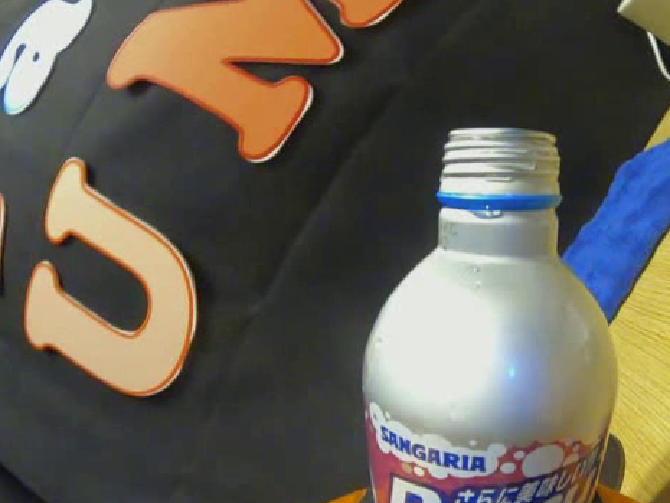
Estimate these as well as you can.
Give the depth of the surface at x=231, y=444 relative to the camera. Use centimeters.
~54.2 cm

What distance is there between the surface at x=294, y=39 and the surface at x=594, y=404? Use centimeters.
~55.9 cm

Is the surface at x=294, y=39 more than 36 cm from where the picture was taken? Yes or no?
yes

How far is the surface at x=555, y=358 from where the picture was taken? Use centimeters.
~7.5 cm

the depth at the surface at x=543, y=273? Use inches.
~3.3 in

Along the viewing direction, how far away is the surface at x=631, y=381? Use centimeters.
~23.9 cm

